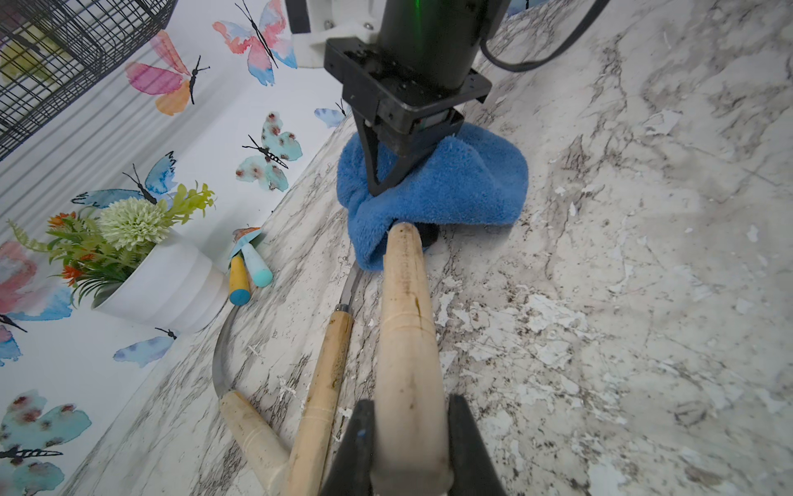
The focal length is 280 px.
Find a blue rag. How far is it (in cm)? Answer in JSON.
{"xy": [469, 184], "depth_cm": 17.8}
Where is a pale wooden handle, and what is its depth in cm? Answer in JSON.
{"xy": [309, 450], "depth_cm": 18.8}
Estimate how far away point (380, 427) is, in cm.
7.5
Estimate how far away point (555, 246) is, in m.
0.20
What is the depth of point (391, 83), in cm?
13.8
